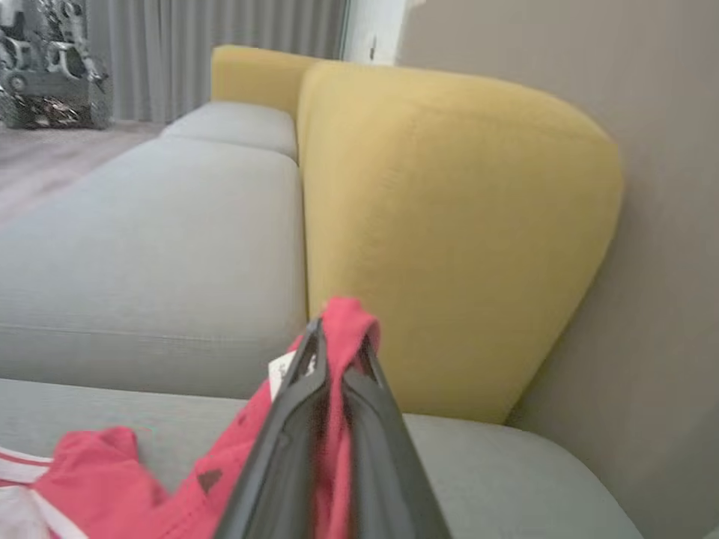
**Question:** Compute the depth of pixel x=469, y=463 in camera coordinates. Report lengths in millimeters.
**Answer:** 351 mm

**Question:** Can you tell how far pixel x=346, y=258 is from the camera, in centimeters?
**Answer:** 43.0 cm

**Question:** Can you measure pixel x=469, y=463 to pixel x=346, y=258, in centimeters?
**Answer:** 24.7 cm

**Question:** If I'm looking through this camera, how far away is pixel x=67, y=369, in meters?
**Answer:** 0.429 m

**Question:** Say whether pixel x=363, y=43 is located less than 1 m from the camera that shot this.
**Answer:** no

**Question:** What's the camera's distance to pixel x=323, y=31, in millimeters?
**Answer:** 3114 mm

